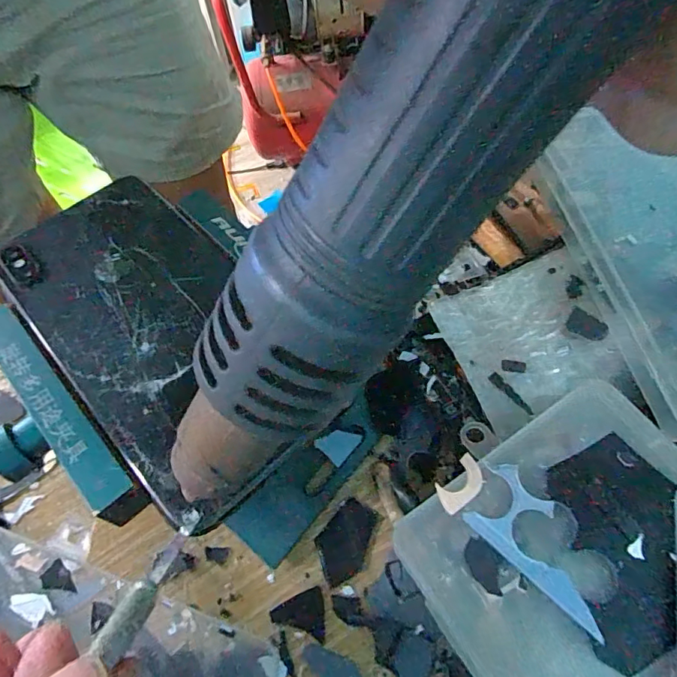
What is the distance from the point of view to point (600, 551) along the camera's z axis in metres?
0.154

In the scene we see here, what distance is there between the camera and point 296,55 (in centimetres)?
107.6

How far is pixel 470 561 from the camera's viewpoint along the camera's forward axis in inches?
6.13

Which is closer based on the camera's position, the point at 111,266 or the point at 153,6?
the point at 111,266

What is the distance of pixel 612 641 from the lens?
141 mm

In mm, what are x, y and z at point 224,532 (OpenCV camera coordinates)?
(-50, 84, 211)

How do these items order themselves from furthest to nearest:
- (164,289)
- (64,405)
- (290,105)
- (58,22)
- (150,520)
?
(290,105) > (58,22) > (150,520) > (164,289) > (64,405)

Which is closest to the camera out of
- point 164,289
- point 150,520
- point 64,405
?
point 64,405

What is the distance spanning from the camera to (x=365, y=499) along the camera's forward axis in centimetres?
21.5

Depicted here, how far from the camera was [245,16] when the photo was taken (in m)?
1.259

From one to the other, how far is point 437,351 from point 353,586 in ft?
0.338

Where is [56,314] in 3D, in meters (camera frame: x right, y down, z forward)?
(-0.110, -0.010, 0.190)

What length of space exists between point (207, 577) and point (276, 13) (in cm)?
116.3

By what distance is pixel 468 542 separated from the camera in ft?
0.518

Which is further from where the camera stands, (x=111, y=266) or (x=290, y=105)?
(x=290, y=105)

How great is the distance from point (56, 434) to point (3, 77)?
15.50 inches

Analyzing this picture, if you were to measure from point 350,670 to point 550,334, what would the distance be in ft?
0.516

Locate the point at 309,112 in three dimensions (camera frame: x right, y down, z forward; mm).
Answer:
(-67, -521, 1122)

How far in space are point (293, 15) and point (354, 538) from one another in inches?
44.65

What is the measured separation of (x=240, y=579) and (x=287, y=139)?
1157 millimetres

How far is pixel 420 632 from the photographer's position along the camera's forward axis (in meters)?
0.187

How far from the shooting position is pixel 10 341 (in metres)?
0.184

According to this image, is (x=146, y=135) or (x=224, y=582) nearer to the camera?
(x=224, y=582)
